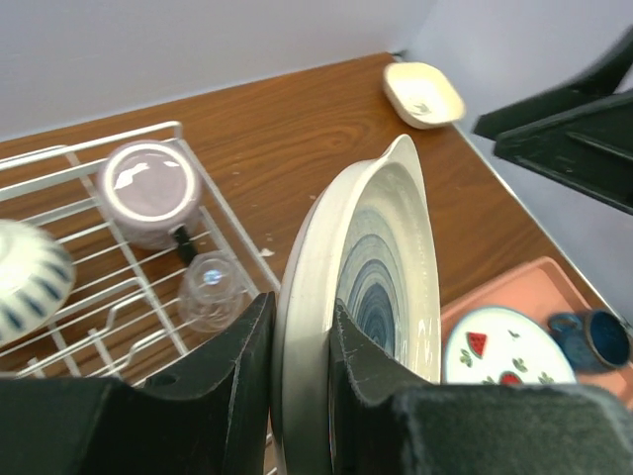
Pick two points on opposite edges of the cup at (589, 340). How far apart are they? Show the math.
Physical size ≈ 8.0 cm
Opposite edges: (587, 311), (593, 373)
Size in the image = sqrt((593 - 587)^2 + (373 - 311)^2) = 62 px
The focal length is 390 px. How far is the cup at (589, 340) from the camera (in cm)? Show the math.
Distance from the camera = focal length * physical size / size in the image = 390 * 8.0 / 62 = 50.3 cm
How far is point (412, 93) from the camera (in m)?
0.71
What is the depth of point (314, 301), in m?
0.12
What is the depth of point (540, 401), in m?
0.03
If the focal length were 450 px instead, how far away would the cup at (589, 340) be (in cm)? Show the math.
Distance from the camera = focal length * physical size / size in the image = 450 * 8.0 / 62 = 58.1 cm
